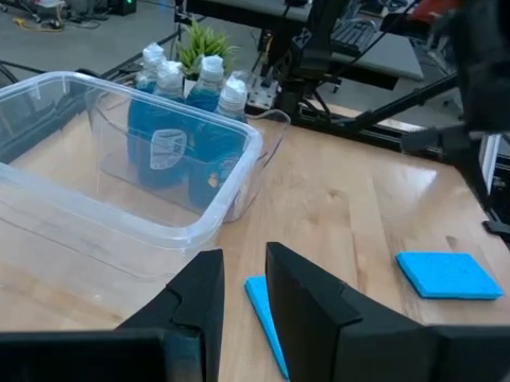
**Question:** One person says the bright-blue sponge at 445,275 is left of the blue dish-soap bottle at 162,148 in the camera view; another says right. Which word did the correct person use: left or right? Return JSON.
**Answer:** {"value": "right"}

**Question:** Someone facing the camera is told to glance toward the bright-blue sponge at 445,275. With 12 o'clock straight ahead, should they glance nearer 9 o'clock or 3 o'clock? Return JSON.
**Answer:** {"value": "9 o'clock"}

**Question:** If the image's left-right axis were kept as is, which side of the blue dish-soap bottle at 162,148 would the blue sponge at 256,288 be on: left or right? Return JSON.
**Answer:** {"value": "right"}

